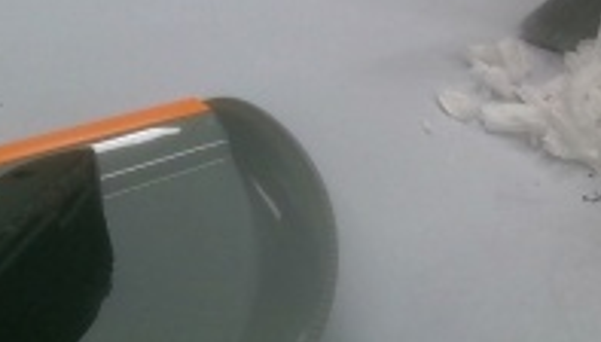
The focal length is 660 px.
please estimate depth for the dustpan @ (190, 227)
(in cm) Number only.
22.2
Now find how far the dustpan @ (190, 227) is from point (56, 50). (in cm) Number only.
12.5
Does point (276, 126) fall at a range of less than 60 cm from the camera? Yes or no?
Yes.
